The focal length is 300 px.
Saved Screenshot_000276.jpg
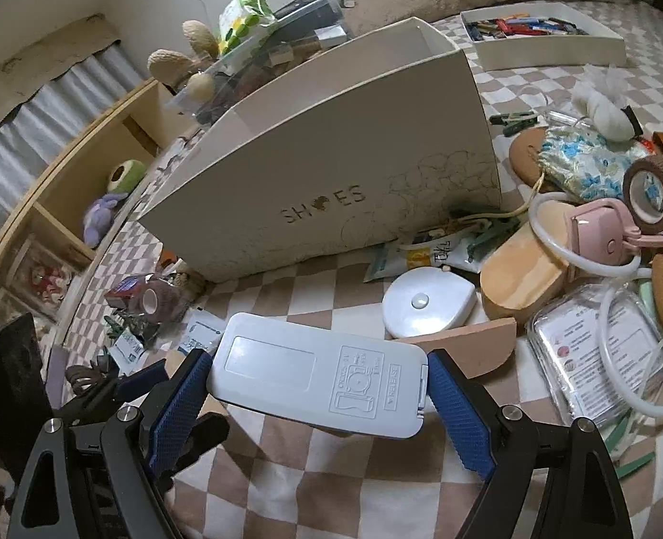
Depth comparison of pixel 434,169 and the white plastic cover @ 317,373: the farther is pixel 434,169.
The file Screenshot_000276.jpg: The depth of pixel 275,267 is 270 mm.
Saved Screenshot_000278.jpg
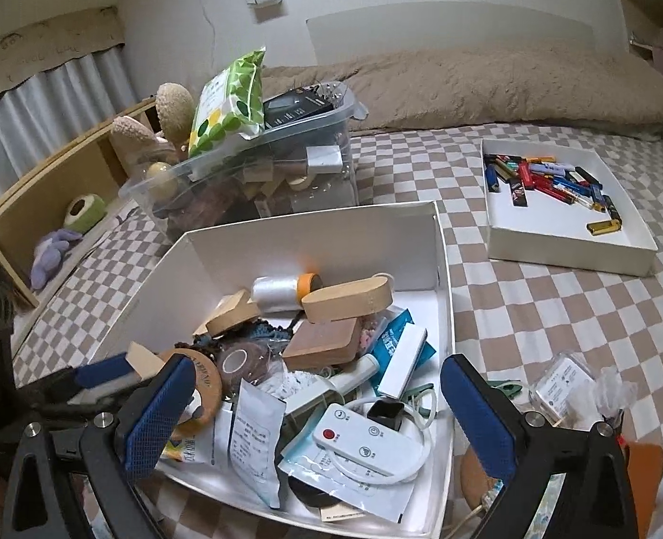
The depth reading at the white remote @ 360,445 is 183 mm.
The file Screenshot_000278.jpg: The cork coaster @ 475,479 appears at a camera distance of 163 mm.
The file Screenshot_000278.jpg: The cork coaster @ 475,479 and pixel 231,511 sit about 206 mm from each other.
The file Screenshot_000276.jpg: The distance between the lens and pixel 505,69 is 304 mm.
